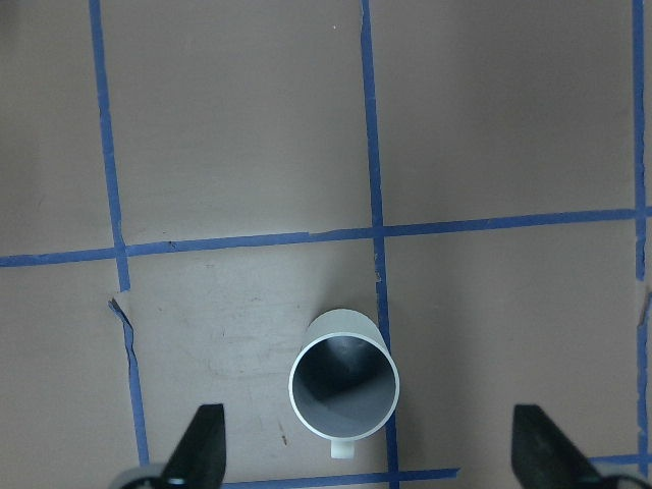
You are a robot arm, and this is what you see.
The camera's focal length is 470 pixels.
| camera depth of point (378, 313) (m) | 0.442 |
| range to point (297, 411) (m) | 0.355 |
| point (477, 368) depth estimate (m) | 0.445 |
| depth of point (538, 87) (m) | 0.420 |
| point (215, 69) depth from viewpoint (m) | 0.423 |
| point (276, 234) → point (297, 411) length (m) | 0.159 |
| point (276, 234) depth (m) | 0.436 |
